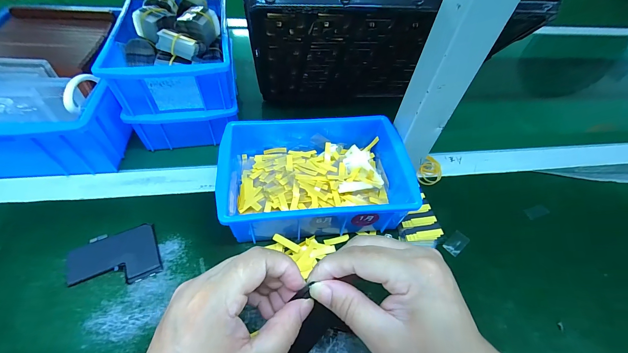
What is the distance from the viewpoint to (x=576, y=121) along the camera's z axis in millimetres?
1194

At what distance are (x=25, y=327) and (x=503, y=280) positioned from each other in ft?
1.488

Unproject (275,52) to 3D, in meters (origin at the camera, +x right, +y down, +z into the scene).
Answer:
(-0.044, -0.144, 0.315)

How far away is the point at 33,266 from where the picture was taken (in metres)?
0.259

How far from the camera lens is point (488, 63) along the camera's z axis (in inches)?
54.88

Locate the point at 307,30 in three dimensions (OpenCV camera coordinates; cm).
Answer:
(-0.6, -14.6, 27.3)

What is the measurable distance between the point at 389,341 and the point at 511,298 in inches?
8.63

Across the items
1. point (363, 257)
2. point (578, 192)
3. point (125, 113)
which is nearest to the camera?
point (363, 257)

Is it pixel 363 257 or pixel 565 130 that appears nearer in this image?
pixel 363 257

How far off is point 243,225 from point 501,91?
166.0 cm

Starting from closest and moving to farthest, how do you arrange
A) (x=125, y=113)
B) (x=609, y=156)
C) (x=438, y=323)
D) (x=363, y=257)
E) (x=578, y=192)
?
(x=438, y=323) → (x=363, y=257) → (x=125, y=113) → (x=578, y=192) → (x=609, y=156)

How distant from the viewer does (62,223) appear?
0.937 ft

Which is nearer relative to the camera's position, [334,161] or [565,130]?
[334,161]

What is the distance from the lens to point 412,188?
278 mm

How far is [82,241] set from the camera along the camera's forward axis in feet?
0.909

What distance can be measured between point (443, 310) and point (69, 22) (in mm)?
708

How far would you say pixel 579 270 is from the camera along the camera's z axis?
31.1cm

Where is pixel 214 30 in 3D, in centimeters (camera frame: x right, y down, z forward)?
(-12.6, -18.6, 34.8)

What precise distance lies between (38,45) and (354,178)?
0.572 m

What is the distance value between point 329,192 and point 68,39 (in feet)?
1.852

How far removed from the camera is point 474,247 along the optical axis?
31.4 centimetres

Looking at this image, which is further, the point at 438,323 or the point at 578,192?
the point at 578,192

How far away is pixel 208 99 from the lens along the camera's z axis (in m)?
0.323
